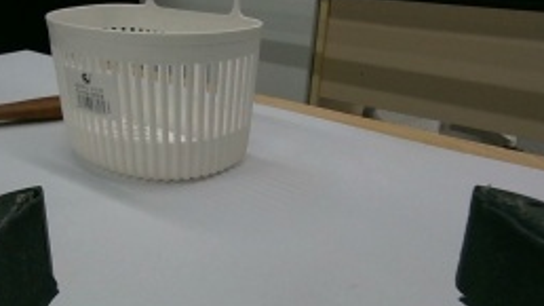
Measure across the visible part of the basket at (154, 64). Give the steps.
Actual size ≈ 14.2 cm
Opposite edges: (57, 80), (258, 43)
Size in pixels = √((258 - 57)² + (80 - 43)²) = 204 px
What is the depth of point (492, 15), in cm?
118.4
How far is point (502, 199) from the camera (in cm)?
8.1
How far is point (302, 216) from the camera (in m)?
0.283
